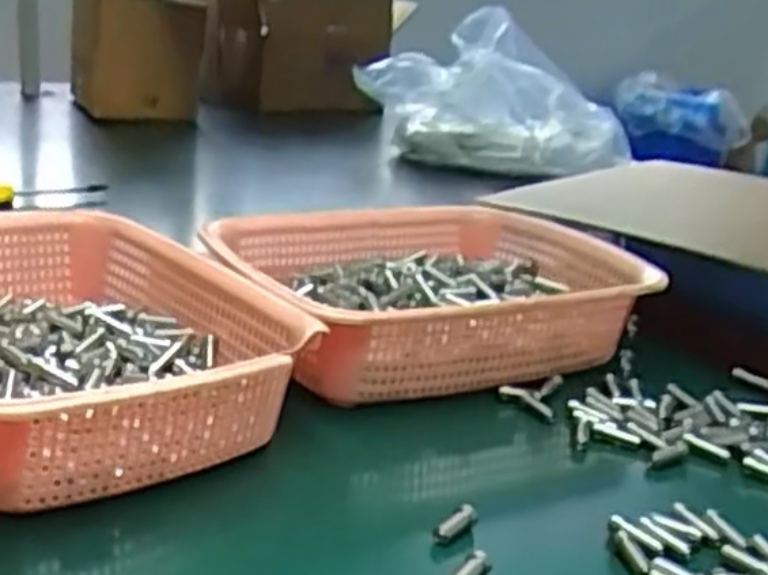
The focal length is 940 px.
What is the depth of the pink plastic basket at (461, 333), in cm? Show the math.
Opposite edges: (200, 231), (666, 284)
Actual span ≈ 34.1 cm
Span in the image = √((666 − 200)² + (284 − 231)²) = 469 px
Distance from the camera = focal length × actual span / span in the image = 940 × 34.1 / 469 = 68.3 cm
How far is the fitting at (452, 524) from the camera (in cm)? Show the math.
Opposite edges: (435, 541), (474, 507)
Actual span ≈ 2.5 cm
Span in the image = √((474 − 435)² + (541 − 507)²) = 52 px
Distance from the camera = focal length × actual span / span in the image = 940 × 2.5 / 52 = 45.2 cm
